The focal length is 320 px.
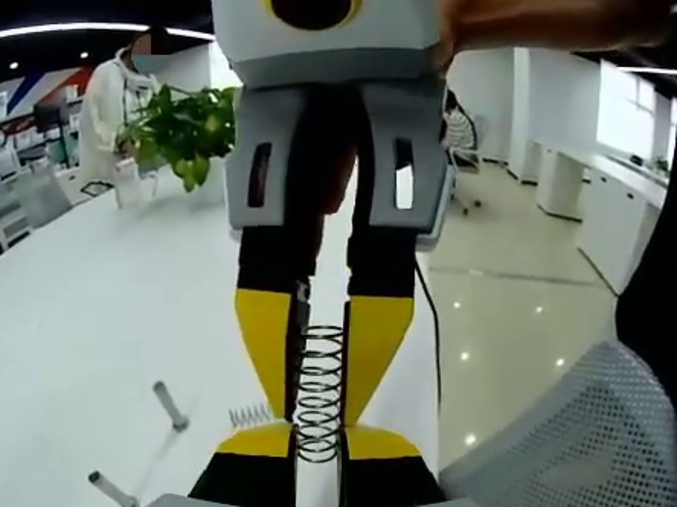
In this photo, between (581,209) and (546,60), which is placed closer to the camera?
(581,209)

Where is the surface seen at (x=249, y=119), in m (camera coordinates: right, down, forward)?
(-0.034, -0.054, 0.116)

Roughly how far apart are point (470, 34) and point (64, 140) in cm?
440.6

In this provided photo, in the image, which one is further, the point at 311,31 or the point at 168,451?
the point at 168,451

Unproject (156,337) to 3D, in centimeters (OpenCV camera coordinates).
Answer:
(-22.5, 10.1, 34.3)

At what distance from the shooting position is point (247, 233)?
10.9 cm

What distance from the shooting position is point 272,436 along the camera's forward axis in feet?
0.286

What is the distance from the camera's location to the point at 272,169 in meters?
0.112

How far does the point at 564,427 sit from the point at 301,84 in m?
0.219

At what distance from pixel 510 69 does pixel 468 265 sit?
4061 millimetres

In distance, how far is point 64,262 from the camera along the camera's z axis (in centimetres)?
52.8

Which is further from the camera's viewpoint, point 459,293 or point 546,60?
point 546,60

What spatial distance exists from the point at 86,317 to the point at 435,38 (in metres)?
0.525

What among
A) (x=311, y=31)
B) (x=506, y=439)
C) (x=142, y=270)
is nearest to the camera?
(x=311, y=31)

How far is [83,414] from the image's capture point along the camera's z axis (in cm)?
22.5

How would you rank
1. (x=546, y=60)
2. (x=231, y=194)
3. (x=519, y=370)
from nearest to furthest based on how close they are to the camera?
(x=231, y=194) → (x=519, y=370) → (x=546, y=60)

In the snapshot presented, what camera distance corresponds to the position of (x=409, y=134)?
4.26 inches

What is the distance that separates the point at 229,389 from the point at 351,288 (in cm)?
24.5

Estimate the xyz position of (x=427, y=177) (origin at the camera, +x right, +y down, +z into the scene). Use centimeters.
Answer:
(3.0, -2.6, 10.5)

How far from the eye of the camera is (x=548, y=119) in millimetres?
3412

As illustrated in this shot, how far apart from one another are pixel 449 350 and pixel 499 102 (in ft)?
15.123

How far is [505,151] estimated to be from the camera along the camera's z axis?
15.345 ft

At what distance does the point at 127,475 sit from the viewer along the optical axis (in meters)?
0.180
